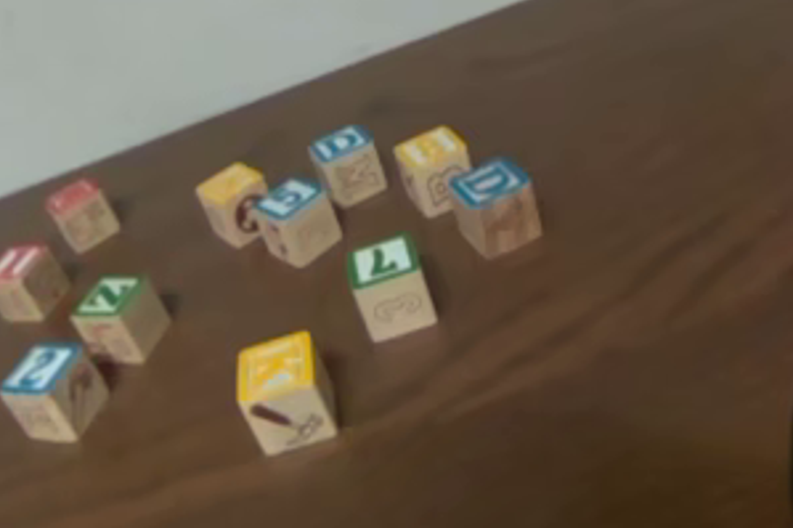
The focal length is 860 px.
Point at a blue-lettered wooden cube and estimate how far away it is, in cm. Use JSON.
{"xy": [497, 208], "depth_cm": 38.5}
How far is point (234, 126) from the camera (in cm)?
60.8
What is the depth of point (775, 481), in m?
0.263
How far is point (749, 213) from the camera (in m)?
0.371
